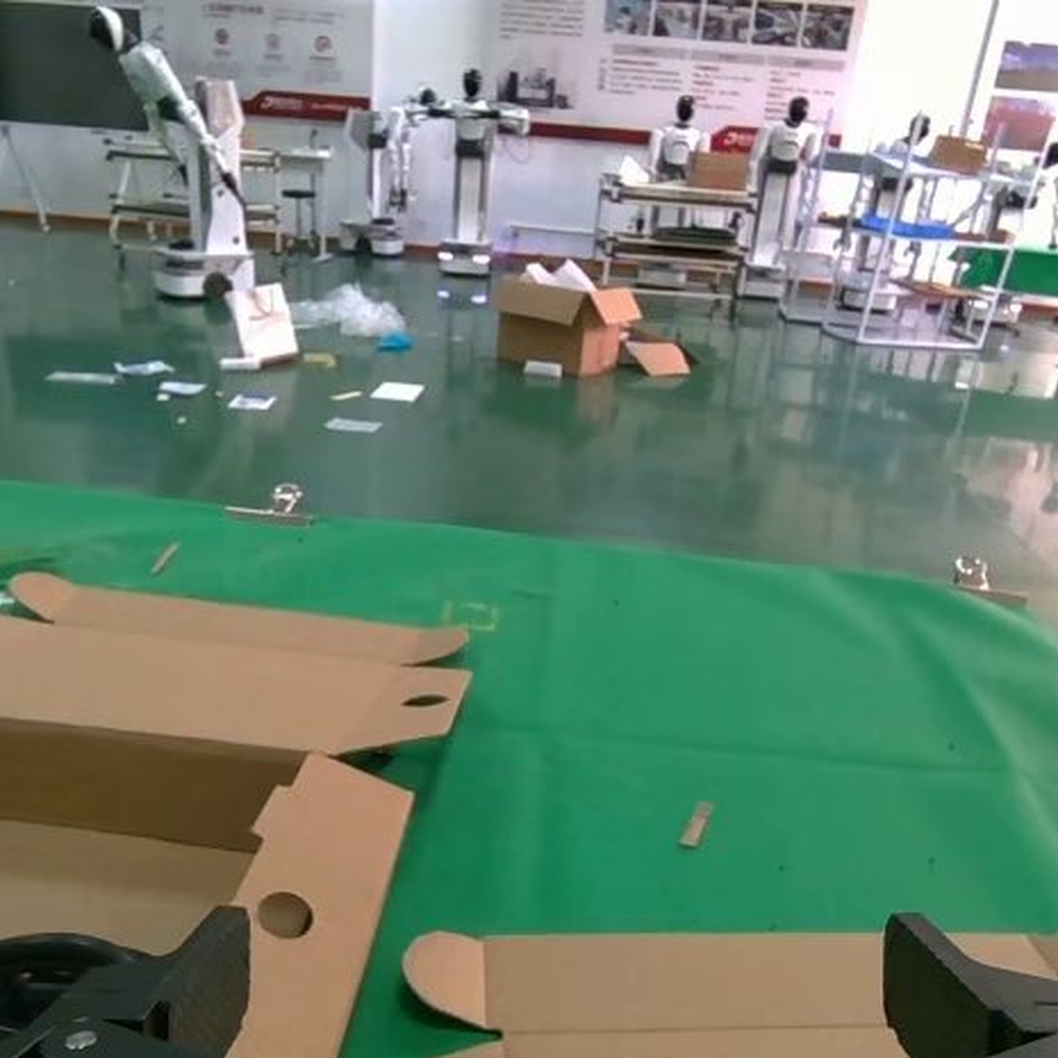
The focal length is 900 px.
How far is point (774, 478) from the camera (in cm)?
309.0
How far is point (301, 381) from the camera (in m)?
3.642
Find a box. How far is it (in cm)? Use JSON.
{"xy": [715, 169], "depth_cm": 510.8}
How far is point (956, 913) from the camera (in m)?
0.406
